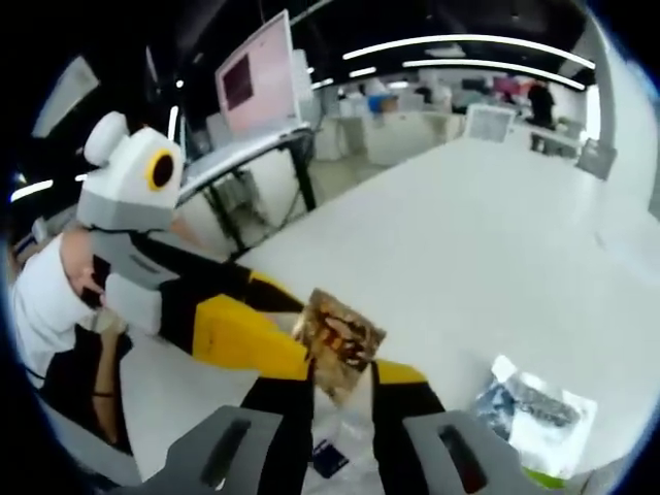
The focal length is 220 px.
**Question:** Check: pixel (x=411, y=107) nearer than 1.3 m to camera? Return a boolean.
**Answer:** false

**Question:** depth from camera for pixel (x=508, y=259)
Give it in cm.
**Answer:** 18.6 cm

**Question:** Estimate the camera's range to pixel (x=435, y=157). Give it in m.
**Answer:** 0.486 m

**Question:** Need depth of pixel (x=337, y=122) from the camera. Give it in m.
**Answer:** 2.718 m

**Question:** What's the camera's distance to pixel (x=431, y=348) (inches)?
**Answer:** 5.5 in

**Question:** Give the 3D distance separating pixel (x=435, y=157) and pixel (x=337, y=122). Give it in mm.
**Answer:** 2817 mm

